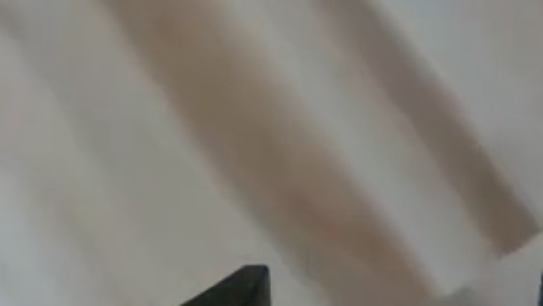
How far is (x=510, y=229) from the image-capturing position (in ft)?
0.704

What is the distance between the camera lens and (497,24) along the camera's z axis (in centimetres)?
21.8

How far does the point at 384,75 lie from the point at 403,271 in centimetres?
7.4

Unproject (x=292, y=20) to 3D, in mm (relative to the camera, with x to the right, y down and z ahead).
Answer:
(9, -51, 248)

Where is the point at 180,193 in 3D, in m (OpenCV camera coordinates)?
(-0.036, 0.017, 0.265)

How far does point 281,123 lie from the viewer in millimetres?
249

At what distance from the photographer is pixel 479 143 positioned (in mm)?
219

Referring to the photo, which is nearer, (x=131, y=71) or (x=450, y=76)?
(x=450, y=76)

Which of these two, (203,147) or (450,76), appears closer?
(450,76)

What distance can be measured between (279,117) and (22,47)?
125mm

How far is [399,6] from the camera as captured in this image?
0.760 ft

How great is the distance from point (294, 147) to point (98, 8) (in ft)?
0.348

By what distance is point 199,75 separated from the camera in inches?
10.36

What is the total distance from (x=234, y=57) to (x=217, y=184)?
51mm

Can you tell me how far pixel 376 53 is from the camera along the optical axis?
0.770 ft

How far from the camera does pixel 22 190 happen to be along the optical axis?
296mm

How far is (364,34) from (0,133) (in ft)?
0.562

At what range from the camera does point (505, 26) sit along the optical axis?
21.7 centimetres

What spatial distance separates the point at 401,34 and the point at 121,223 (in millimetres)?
140

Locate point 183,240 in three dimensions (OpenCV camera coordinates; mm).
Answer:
(-35, 36, 265)
